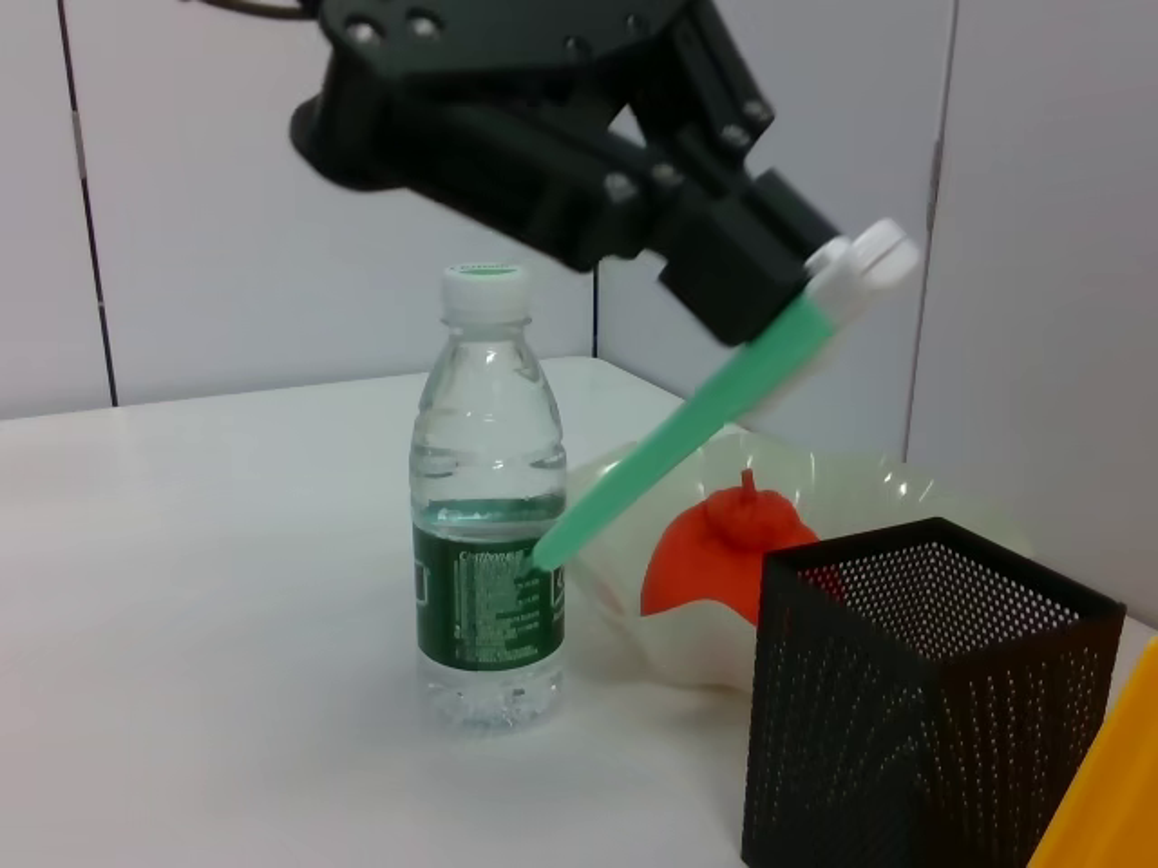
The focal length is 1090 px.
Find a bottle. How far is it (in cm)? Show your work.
Location: (489, 460)
Endpoints: (488, 264), (488, 729)
Size in pixels = 729 - 264 = 465 px
Actual size ≈ 17.9 cm
Distance = focal length × actual size / size in pixels = 1090 × 17.9 / 465 = 42.0 cm
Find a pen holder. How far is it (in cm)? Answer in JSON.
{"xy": [930, 706], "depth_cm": 27.2}
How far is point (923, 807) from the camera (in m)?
0.283
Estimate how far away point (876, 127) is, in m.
0.634
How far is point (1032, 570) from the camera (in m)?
0.326
